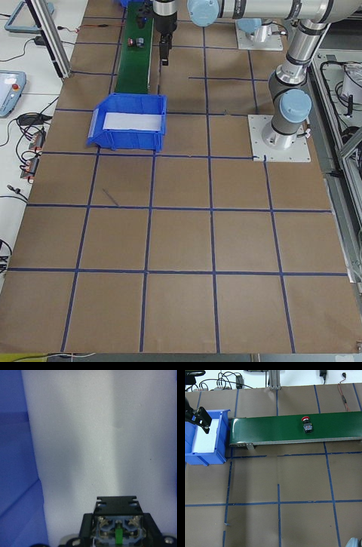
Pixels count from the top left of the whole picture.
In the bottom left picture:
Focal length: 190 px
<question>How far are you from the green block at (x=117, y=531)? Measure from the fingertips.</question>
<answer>25 millimetres.</answer>
